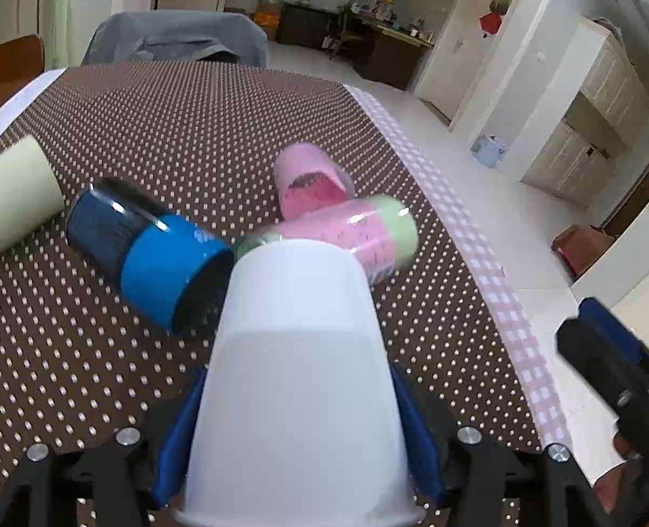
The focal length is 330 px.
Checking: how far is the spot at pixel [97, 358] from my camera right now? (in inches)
6.5 in.

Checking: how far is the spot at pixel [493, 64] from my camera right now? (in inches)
94.3 in.

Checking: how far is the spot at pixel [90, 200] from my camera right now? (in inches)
6.6 in.

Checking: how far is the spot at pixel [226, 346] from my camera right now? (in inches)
3.5 in.

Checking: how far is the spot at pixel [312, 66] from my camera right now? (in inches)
124.8 in.

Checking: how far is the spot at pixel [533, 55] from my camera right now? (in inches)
82.3 in.

